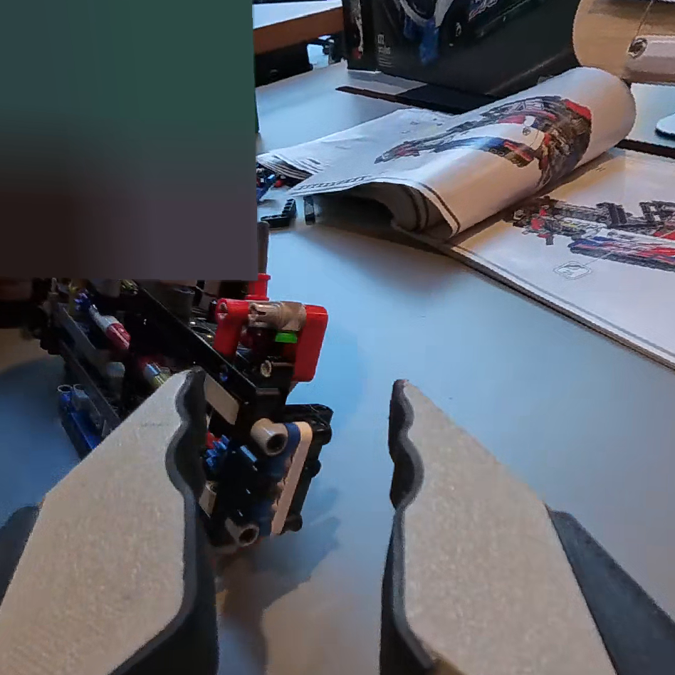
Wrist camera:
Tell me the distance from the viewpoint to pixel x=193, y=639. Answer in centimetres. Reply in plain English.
Looking through the camera, pixel x=193, y=639 is about 7 cm away.
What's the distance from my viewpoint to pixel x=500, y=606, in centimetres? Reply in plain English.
Seen from the camera, pixel x=500, y=606 lies at a depth of 7 cm.
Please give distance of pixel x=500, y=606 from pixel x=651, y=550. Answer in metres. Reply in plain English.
A straight line from pixel x=500, y=606 to pixel x=651, y=550 would be 0.15 m long.
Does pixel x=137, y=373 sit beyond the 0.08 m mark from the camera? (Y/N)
Y
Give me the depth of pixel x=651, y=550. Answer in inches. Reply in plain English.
The camera is separated from pixel x=651, y=550 by 8 in.
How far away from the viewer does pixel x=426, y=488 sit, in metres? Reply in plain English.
The distance between the lens and pixel x=426, y=488 is 0.10 m.
